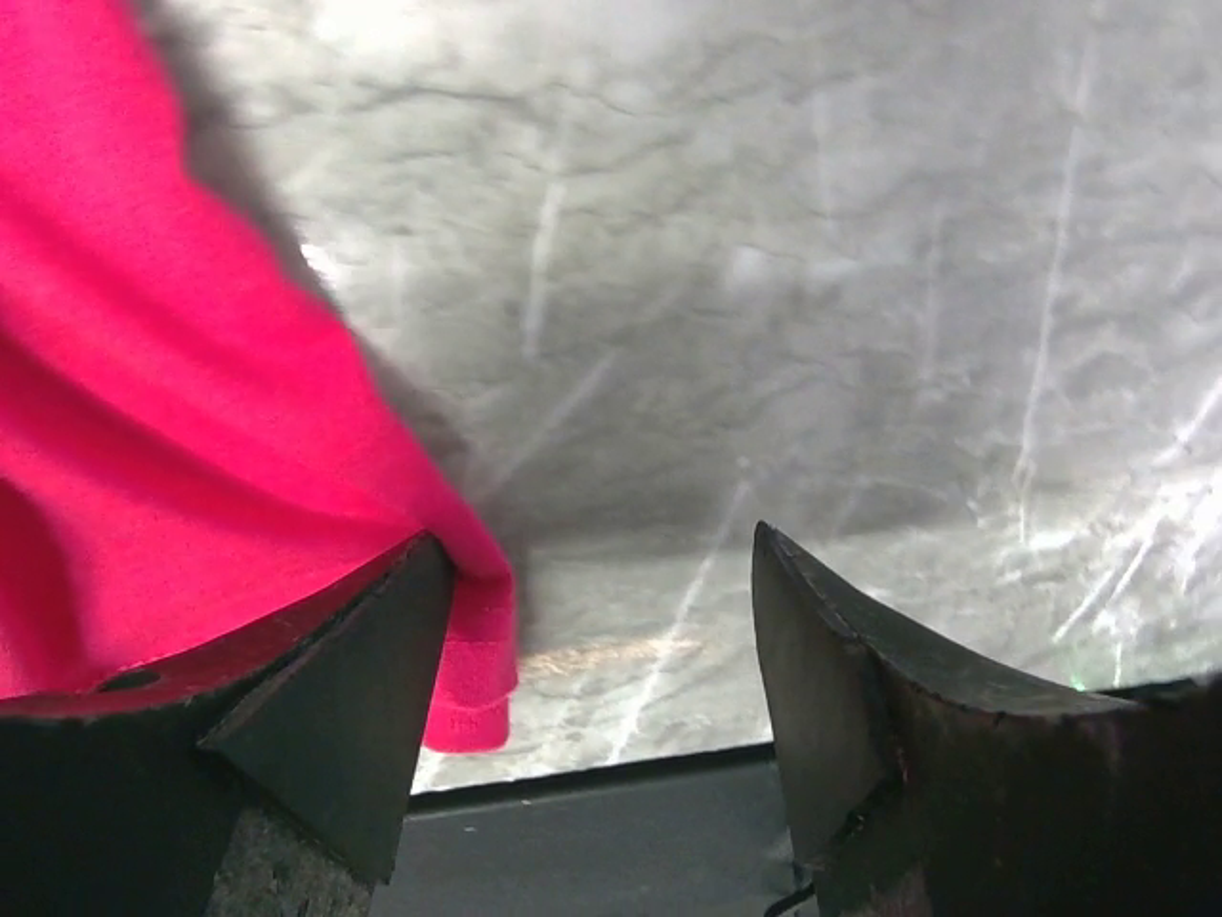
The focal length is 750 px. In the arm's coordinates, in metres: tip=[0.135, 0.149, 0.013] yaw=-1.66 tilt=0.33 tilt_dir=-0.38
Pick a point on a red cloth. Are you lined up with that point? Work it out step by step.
Red cloth: at (205, 457)
Going straight down, the gripper lands at: (597, 526)
Offset right in the picture ≈ -0.070 m
Offset up in the picture ≈ 0.023 m
Picture right, in the arm's axes = (cos(yaw), sin(yaw)) = (cos(-1.66), sin(-1.66)) = (-0.089, -0.996)
Picture up, in the arm's axes = (-sin(yaw), cos(yaw)) = (0.996, -0.089)
Move = offset right × picture right + offset up × picture up = -0.070 × (-0.089, -0.996) + 0.023 × (0.996, -0.089) = (0.029, 0.068) m
Target = tip + move = (0.135, 0.149) + (0.029, 0.068) = (0.164, 0.217) m
Distance to move = √(0.029² + 0.068²) = 0.074 m
Lined up (within 0.02 m)? 0.074 ≥ 0.02, so no
